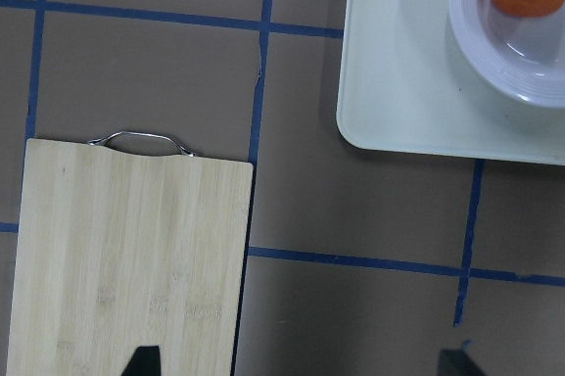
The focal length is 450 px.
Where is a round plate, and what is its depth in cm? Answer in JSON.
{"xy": [518, 53], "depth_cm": 47.2}
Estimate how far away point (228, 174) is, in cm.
47.5
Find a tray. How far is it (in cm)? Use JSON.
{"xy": [411, 95], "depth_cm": 47.5}
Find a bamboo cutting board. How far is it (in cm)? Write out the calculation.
Location: (130, 249)
Edge pixels: (14, 290), (236, 310)
Apparent size = sqrt((236 - 14)**2 + (310 - 290)**2) = 223 px
Real size ~ 23.5 cm
Depth = focal length * real size / apparent size = 450 * 23.5 / 223 = 47.4 cm
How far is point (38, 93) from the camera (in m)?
0.483
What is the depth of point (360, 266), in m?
0.486
